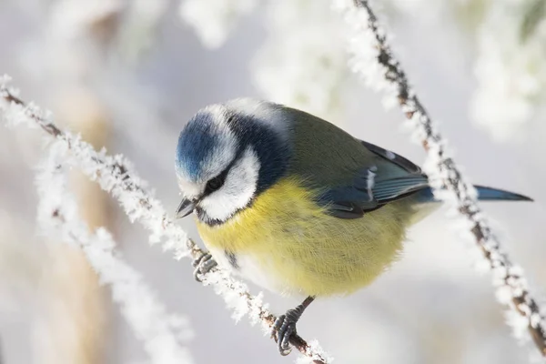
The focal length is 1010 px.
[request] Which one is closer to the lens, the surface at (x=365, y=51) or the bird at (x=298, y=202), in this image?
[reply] the surface at (x=365, y=51)
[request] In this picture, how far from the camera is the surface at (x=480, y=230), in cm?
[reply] 20.8 centimetres
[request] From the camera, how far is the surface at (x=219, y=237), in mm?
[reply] 300 millimetres
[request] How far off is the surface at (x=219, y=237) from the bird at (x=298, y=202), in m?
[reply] 0.026 metres
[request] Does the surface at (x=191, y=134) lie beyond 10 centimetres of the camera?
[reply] yes
